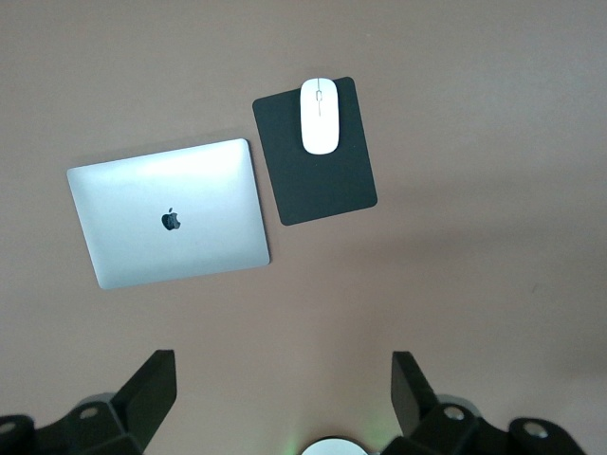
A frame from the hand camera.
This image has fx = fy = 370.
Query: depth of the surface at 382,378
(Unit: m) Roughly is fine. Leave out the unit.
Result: 0.68
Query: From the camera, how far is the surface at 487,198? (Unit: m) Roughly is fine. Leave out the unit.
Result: 0.61
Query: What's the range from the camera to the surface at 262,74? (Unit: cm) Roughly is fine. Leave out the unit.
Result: 57
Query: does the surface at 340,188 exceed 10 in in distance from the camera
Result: Yes.
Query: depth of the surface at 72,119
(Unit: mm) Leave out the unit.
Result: 592
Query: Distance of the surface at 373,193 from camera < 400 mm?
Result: No.
